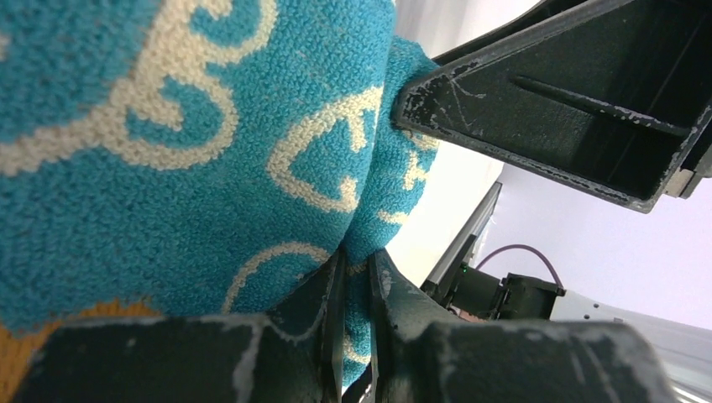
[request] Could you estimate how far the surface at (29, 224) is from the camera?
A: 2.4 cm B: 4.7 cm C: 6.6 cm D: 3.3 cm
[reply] C
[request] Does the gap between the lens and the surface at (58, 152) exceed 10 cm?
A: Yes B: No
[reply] B
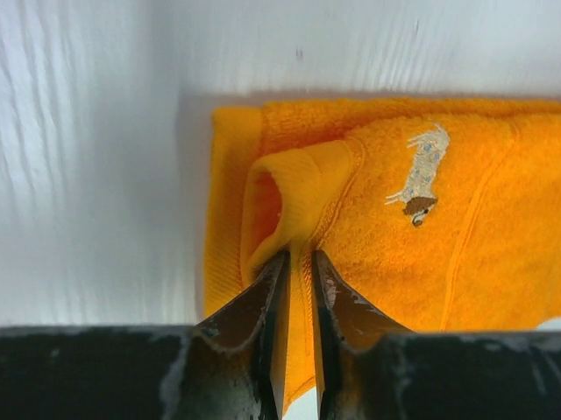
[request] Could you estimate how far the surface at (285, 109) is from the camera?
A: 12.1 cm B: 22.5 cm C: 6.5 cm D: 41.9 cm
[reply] A
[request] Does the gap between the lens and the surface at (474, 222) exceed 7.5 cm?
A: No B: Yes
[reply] B
